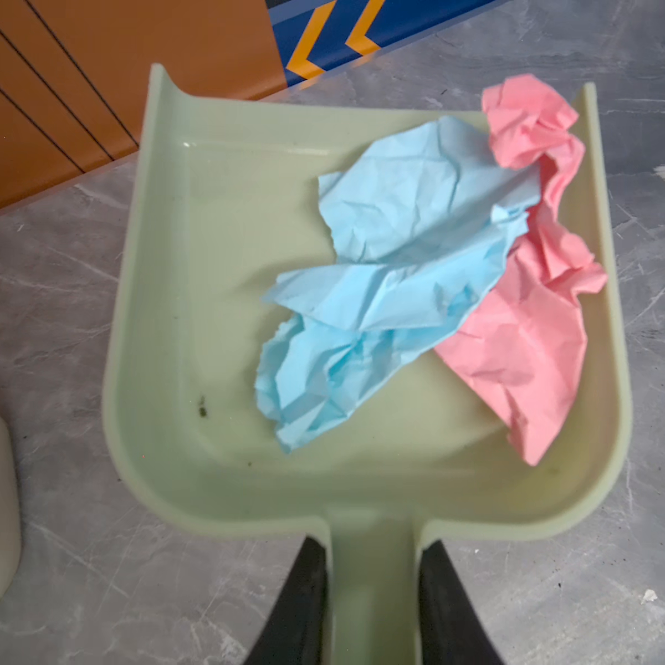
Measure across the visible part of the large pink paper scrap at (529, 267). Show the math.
Real size ~ 9.2 cm
Endpoints: (501, 418), (561, 97)
Size in pixels = sqrt((561 - 501)**2 + (418 - 97)**2) = 327 px
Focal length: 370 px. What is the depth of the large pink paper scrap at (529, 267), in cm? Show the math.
Depth = focal length * real size / size in pixels = 370 * 9.2 / 327 = 10.4 cm
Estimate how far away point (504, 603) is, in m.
0.281
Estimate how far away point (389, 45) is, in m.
0.510
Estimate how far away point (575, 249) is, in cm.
10.6
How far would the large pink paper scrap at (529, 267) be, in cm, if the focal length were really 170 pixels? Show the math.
Depth = focal length * real size / size in pixels = 170 * 9.2 / 327 = 4.8 cm
